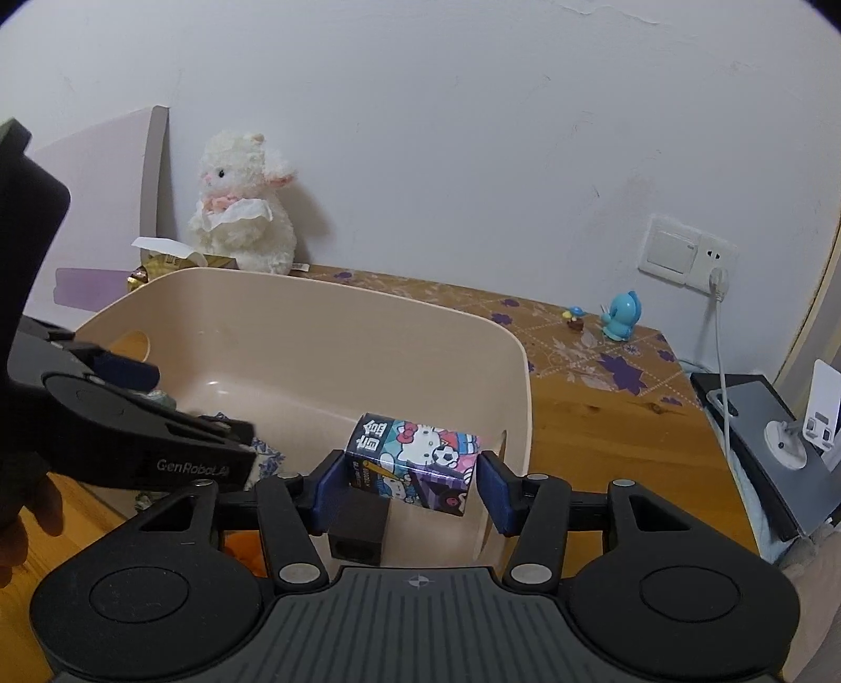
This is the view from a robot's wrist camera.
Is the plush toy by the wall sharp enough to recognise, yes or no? Yes
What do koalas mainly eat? Koalas mainly eat eucalyptus leaves.
what is distance of the Hello Kitty carton at [416, 463] to the camera The camera is 12.9 centimeters from the Hello Kitty carton at [416, 463].
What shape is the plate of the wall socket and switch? The plate is a rectangle.
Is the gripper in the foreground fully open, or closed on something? Closed on a small box
gripper aperture needed for the Hello Kitty carton at [416, 463]? It measures about 2.8 centimeters.
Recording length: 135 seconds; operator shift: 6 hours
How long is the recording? 135 seconds
